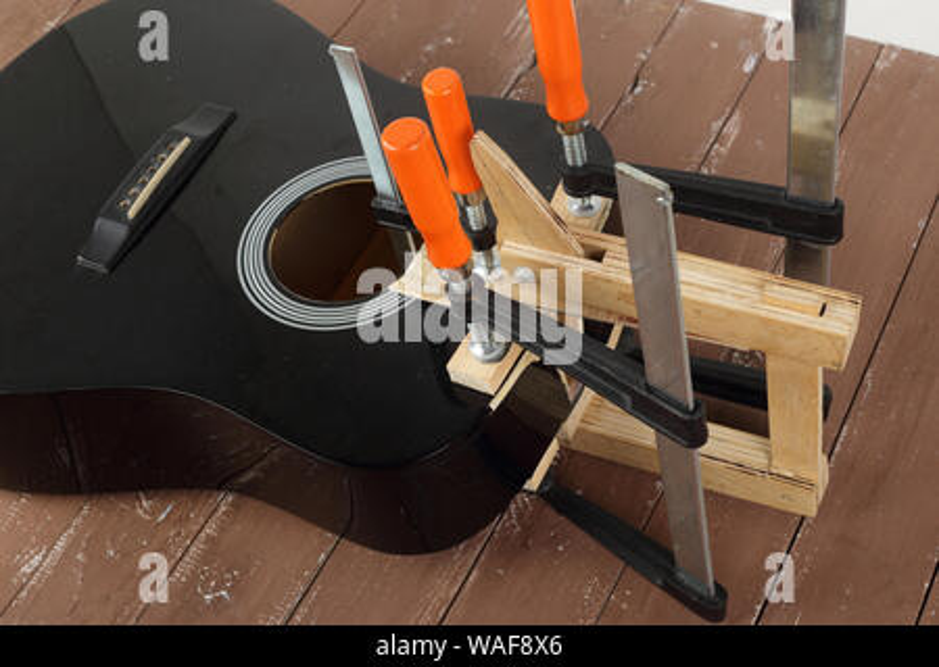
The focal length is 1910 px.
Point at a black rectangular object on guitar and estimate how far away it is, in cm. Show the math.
Pixel: (153, 186)
Edges: (84, 267), (220, 107)
Span in pixels = √((220 − 84)² + (267 − 107)²) = 210 px
Physical span ≈ 15.5 cm
Depth = focal length × physical span / span in pixels = 1910 × 15.5 / 210 = 141.0 cm
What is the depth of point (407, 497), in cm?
130.8
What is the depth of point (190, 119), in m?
1.454
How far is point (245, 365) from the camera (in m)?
1.326
